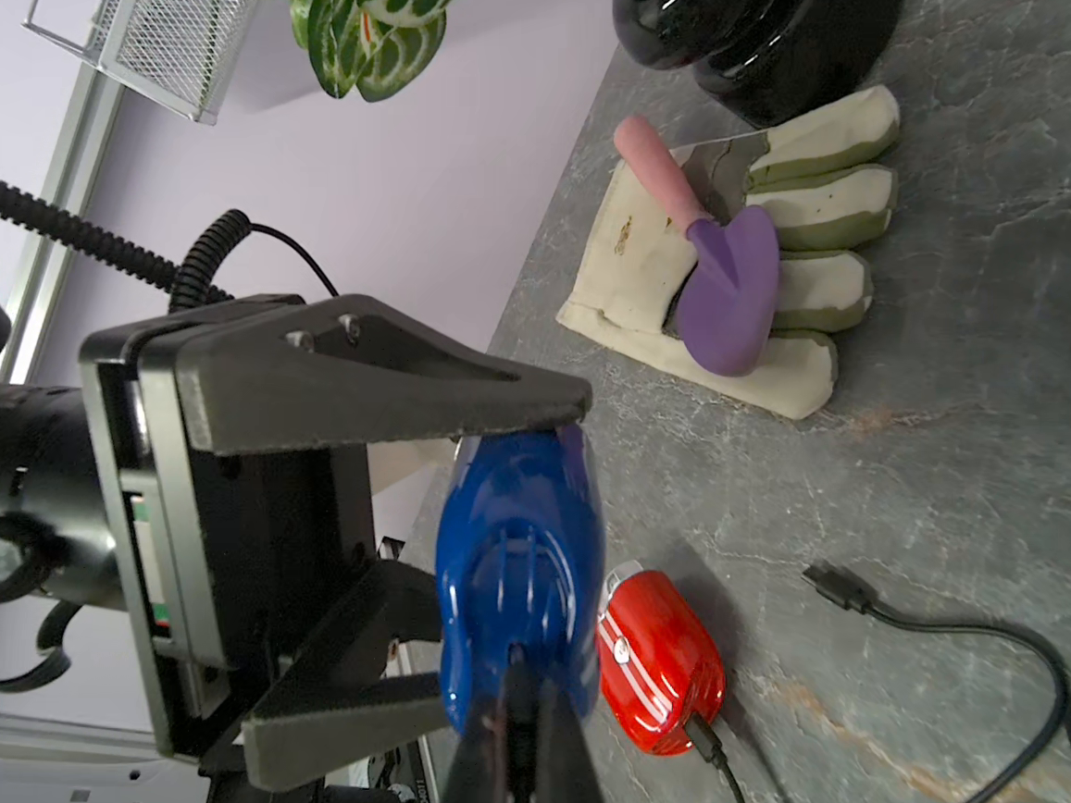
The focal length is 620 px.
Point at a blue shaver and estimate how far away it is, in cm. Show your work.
Position in the image: (520, 512)
Edge pixels: (436, 584), (604, 574)
Span in the image = sqrt((604 - 436)^2 + (584 - 574)^2) = 168 px
Real span: about 3.1 cm
Depth = focal length * real span / span in the image = 620 * 3.1 / 168 = 11.4 cm
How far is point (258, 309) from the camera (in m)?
0.16
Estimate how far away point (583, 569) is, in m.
0.11
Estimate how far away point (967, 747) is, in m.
0.18
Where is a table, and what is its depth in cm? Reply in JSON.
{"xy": [1060, 321], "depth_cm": 19.4}
